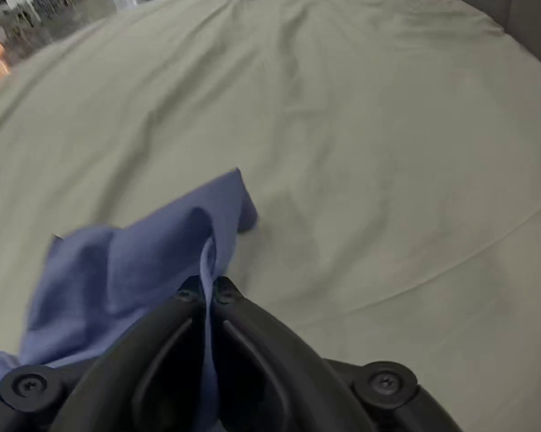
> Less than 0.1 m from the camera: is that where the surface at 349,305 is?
no
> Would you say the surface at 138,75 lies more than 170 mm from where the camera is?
yes
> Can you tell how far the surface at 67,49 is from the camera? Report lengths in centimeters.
Close to 36.2 cm.
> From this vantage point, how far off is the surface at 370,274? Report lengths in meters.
The surface at 370,274 sits about 0.138 m away.
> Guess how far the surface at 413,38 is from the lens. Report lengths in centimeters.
Its depth is about 25.0 cm.
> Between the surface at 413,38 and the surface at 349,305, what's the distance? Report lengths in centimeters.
About 32.4 cm.
